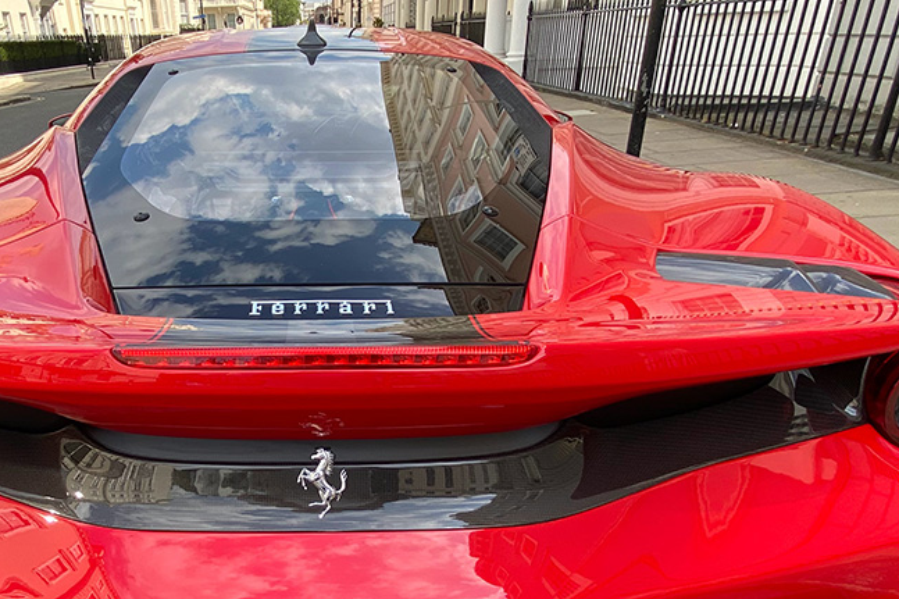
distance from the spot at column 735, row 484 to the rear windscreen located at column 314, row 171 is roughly 1.02m
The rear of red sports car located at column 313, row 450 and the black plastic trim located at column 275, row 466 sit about 0.06m from each other.
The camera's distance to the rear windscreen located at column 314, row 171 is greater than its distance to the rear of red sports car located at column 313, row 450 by 0.58m.
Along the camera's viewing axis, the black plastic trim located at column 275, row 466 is 1.32m out.
